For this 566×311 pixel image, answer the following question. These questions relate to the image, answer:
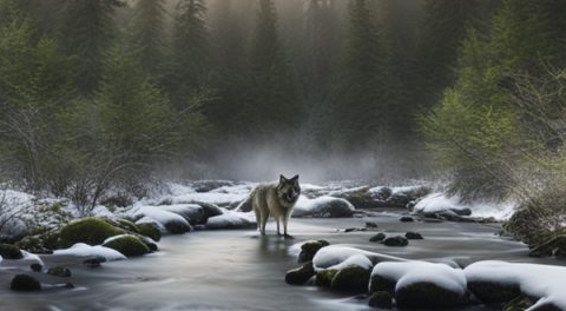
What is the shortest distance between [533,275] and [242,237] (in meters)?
9.07

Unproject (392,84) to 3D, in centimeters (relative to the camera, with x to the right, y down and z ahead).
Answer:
(905, -615, 5236)

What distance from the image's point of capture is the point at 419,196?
3188 cm

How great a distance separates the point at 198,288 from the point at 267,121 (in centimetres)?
4244

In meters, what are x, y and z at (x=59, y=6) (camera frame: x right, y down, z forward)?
(-15.18, -10.14, 38.34)

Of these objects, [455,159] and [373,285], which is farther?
[455,159]

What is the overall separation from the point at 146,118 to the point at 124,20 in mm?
30722

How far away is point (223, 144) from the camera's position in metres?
49.4

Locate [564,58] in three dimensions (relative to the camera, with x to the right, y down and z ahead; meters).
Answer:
(15.37, -5.47, 35.41)

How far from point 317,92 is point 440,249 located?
5150cm

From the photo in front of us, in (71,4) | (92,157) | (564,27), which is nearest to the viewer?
(92,157)

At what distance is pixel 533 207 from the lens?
1571 centimetres

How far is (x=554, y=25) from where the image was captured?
125ft

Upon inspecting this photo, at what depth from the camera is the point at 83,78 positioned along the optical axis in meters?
30.4

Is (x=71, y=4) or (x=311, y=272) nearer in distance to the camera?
(x=311, y=272)

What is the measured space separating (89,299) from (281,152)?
44.5m

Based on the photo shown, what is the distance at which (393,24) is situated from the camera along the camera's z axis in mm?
66875

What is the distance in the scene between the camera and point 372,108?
52578 mm

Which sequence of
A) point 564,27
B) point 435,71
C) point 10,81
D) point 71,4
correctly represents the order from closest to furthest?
point 10,81 < point 71,4 < point 564,27 < point 435,71

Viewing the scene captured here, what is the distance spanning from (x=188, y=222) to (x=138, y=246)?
562cm

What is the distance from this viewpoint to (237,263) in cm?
1235

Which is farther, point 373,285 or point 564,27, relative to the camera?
point 564,27

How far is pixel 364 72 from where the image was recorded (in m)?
54.7
